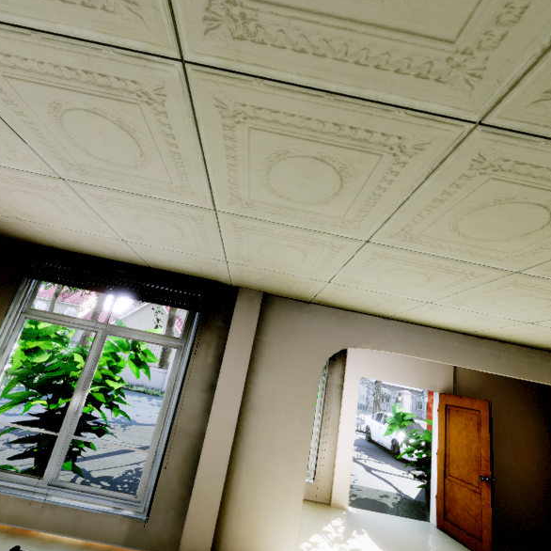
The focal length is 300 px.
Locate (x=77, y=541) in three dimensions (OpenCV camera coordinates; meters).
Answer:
(-1.93, 2.58, 2.91)

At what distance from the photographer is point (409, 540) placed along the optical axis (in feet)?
14.3

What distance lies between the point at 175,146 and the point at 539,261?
2136 mm

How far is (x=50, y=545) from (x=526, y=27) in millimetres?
4594

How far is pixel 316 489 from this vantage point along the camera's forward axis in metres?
5.06

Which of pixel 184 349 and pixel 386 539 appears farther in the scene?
pixel 386 539

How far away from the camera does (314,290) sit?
10.7 feet

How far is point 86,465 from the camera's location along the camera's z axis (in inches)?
214

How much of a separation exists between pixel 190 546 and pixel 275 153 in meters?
3.67

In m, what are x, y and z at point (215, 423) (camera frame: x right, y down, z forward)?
(-0.65, 1.61, 3.26)

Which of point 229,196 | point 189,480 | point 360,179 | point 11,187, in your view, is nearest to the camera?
point 360,179

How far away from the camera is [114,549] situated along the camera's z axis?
2898mm

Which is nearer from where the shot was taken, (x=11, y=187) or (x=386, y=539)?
(x=11, y=187)

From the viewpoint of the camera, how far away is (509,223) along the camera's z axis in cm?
150

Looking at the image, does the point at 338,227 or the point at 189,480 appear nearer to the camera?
the point at 338,227

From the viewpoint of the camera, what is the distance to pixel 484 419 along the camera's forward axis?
4.73 meters

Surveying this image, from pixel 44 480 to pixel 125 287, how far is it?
2108 mm

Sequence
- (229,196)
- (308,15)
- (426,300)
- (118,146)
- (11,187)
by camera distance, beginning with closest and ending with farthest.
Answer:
(308,15)
(118,146)
(229,196)
(11,187)
(426,300)

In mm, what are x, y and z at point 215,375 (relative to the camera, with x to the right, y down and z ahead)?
(-694, 1155, 3469)

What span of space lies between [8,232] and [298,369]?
3.65 meters

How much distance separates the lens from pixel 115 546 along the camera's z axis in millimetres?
2941

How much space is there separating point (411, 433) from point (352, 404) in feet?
6.67

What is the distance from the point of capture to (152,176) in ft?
5.53
